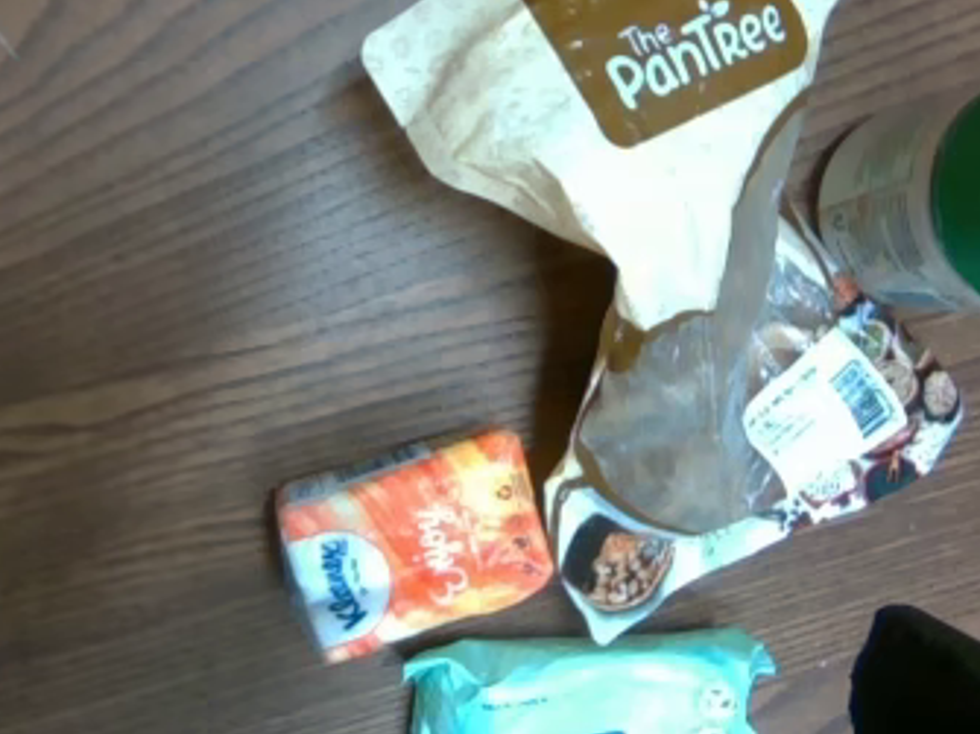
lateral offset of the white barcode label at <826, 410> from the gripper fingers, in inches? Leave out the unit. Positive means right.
+5.3
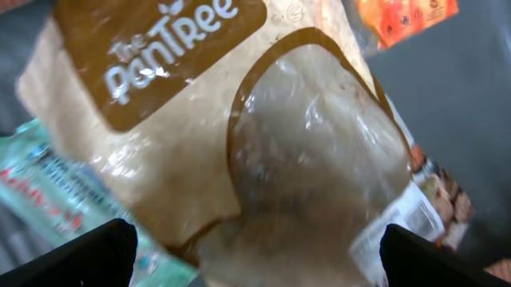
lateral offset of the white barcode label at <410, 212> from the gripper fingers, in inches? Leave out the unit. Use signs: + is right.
+3.0
